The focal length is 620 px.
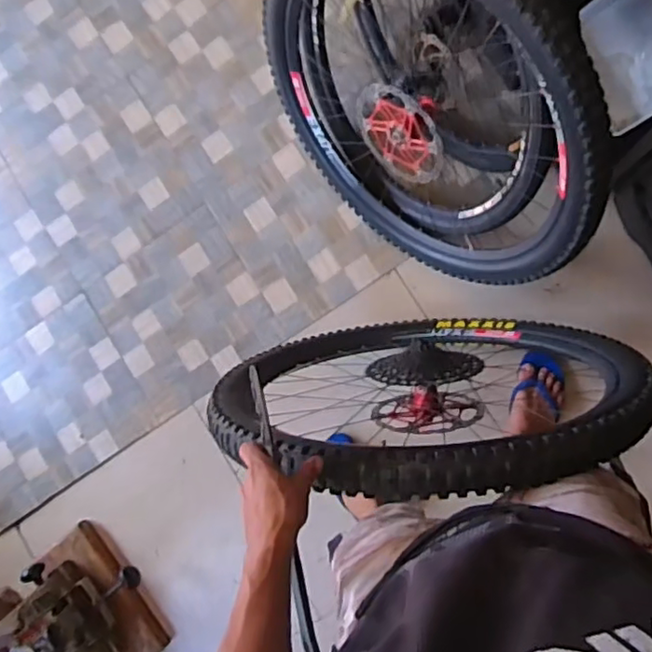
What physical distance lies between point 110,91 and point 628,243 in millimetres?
1310

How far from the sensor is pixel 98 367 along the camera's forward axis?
1.613 meters

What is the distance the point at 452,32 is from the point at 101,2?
3.183ft

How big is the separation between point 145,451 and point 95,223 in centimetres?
58.9

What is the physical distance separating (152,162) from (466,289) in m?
0.842

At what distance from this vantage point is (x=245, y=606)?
575mm

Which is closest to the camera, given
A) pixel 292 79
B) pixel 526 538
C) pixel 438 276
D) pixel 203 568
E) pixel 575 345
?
pixel 526 538

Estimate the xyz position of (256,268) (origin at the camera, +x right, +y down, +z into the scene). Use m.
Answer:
(-0.167, -0.143, 1.511)

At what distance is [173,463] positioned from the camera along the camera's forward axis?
62.39 inches

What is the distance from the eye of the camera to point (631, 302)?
1.341 meters

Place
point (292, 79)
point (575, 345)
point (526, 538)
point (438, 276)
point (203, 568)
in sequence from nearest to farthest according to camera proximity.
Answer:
1. point (526, 538)
2. point (575, 345)
3. point (292, 79)
4. point (438, 276)
5. point (203, 568)

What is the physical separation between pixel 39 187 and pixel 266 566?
1.355 meters

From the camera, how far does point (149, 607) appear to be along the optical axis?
158.9cm

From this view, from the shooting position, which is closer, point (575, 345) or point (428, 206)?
point (575, 345)

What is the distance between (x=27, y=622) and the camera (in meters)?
1.442

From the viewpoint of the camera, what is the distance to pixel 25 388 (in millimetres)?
1660

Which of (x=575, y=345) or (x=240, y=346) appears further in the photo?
(x=240, y=346)

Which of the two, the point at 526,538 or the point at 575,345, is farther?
the point at 575,345

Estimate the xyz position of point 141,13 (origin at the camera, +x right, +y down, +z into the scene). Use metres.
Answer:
(-0.467, -0.796, 1.566)

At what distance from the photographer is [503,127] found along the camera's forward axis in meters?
1.200

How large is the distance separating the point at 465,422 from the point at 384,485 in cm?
32.7

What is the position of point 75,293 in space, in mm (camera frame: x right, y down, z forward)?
(-631, -87, 1607)

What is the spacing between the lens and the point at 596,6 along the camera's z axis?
1.164m
